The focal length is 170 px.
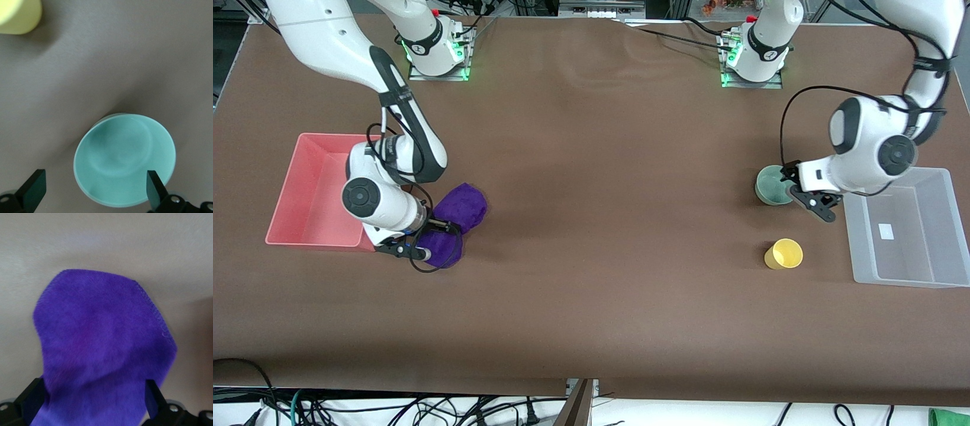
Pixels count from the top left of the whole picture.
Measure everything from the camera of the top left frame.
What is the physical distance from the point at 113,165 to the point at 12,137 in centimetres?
13.7

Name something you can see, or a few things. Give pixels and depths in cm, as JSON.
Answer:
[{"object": "bowl", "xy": [124, 160], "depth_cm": 24.2}]

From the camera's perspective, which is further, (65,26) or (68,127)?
(68,127)

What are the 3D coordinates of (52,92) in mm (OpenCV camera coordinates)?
(-66, -17, 210)

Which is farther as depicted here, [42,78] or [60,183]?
[60,183]

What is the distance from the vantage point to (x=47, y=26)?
0.190m

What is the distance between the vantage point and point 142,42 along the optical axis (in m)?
0.206

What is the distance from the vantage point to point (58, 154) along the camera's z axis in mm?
231

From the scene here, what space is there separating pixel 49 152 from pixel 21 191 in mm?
116

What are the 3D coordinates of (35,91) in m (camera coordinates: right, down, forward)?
(-0.085, -0.018, 0.207)

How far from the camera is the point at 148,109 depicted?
0.750ft

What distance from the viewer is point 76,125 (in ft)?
0.733

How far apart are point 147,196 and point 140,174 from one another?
3.65 inches

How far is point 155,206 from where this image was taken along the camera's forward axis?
118 millimetres

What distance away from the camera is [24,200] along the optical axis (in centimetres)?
11.3

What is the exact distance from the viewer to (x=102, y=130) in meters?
0.229

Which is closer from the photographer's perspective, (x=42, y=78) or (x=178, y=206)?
(x=178, y=206)

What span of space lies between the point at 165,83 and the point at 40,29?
0.161 m
